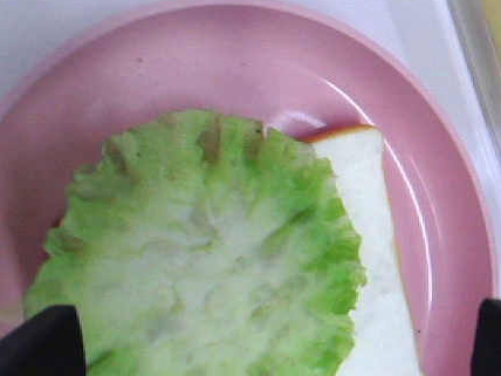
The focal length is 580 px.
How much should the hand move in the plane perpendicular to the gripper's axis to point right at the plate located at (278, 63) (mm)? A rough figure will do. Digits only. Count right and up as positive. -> (2, 40)
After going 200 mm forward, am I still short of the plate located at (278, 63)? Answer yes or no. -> No
